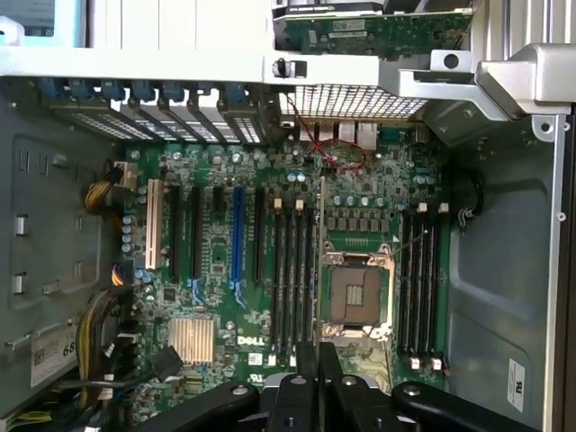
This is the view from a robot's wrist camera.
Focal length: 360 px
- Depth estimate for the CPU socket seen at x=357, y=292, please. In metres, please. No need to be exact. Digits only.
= 0.35
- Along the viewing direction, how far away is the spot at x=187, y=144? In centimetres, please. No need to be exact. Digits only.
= 35
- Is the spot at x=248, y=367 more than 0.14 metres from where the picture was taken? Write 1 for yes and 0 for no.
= 1
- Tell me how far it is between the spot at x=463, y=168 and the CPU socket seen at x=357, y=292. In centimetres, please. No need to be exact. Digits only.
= 15
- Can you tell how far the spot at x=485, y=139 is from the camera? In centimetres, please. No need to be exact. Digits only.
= 26
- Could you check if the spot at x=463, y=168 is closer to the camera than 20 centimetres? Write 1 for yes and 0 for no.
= 0
